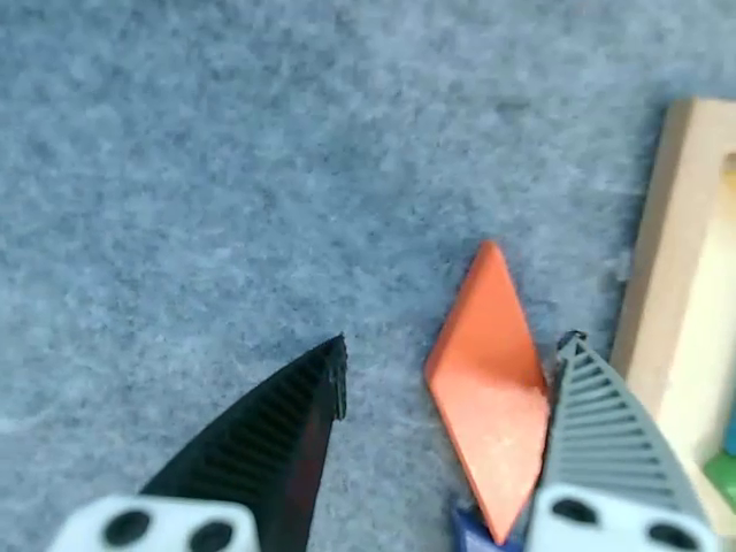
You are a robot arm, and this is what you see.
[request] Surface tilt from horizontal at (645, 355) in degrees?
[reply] 1
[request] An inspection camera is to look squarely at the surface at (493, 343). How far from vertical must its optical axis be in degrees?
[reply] 1
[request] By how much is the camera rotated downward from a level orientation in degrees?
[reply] 76
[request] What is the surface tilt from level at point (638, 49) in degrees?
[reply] 0
